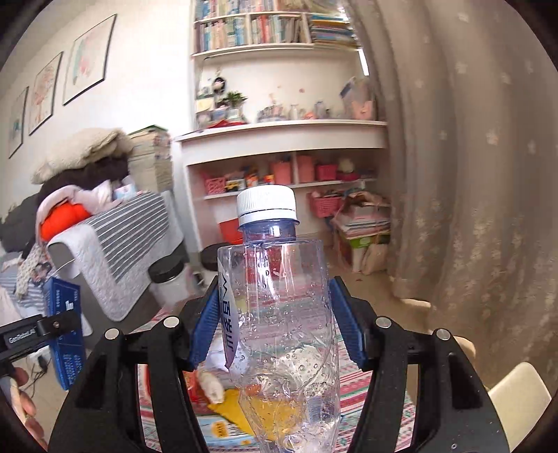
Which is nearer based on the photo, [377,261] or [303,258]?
[303,258]

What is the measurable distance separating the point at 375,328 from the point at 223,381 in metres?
0.37

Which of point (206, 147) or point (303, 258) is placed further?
point (206, 147)

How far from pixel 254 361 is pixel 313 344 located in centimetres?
2.8

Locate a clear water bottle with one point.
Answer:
(279,314)

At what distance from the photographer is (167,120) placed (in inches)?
39.77

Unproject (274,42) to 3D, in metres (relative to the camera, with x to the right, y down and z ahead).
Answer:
(-0.027, -1.009, 0.850)

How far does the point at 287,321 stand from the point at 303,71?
1.40 m

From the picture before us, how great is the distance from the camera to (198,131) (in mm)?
687

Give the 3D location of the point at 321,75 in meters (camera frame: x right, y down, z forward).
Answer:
(0.263, -0.944, 1.078)

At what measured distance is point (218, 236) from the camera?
123.1cm

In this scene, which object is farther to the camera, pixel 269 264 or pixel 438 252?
pixel 438 252

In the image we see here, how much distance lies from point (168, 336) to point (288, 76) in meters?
1.39

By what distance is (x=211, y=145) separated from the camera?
2.520 ft

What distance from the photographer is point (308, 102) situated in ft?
3.71

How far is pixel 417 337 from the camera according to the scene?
2.50 inches

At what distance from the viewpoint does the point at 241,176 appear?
1.10 metres

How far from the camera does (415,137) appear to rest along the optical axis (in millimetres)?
590
